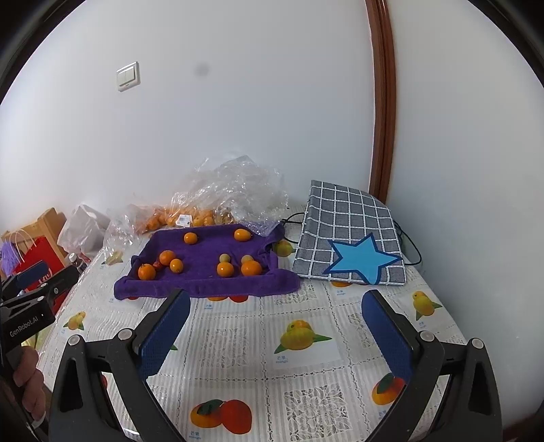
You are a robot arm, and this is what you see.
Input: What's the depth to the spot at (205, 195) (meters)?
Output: Close to 0.630 m.
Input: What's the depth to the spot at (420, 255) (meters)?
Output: Close to 0.470 m.
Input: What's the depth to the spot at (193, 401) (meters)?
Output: Close to 0.201 m.
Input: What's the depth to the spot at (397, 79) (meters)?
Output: Close to 0.427 m.
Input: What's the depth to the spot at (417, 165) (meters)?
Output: Close to 0.460 m.
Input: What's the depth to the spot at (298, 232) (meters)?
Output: Close to 0.557 m.
